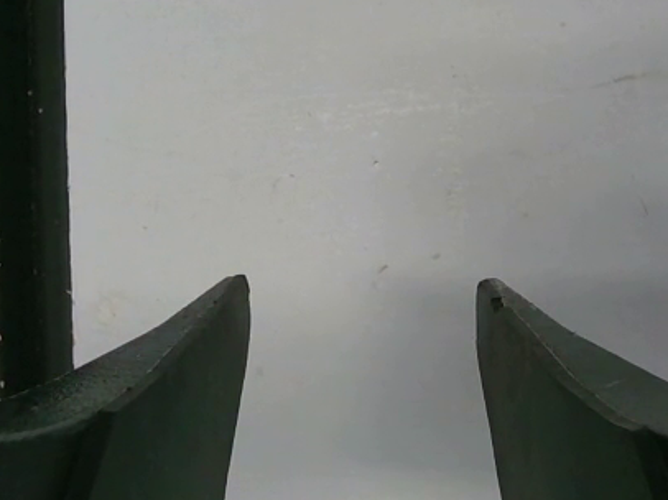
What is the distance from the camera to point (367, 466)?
9.81 inches

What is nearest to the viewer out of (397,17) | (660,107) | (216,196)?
(660,107)

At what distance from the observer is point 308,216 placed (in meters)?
0.25

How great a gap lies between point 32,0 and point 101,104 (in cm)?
6.0

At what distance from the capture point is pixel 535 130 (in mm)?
224

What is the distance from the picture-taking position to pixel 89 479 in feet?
0.22

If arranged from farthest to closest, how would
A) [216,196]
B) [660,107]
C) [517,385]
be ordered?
[216,196] → [660,107] → [517,385]

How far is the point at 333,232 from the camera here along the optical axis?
24.7cm

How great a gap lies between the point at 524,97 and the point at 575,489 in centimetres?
17.2

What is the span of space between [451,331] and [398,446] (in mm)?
49

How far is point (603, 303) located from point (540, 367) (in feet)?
0.47

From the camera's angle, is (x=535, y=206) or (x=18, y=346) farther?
(x=18, y=346)

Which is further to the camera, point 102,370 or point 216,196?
point 216,196

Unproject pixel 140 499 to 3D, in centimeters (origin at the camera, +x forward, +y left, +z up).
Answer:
(8.2, 2.4, -3.1)

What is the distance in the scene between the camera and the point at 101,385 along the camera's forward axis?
0.09 m

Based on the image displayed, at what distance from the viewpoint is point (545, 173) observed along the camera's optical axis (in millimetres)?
224

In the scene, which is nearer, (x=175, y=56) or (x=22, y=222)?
(x=175, y=56)

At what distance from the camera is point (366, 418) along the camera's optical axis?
0.814 ft

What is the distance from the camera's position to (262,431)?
0.26 meters

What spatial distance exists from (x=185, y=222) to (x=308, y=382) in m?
0.08

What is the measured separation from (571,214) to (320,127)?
0.322 feet

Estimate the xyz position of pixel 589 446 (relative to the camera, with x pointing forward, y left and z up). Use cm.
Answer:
(7.3, -2.9, -2.3)

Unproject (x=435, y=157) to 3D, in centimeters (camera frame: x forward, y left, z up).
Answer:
(23.4, -3.7, 3.4)
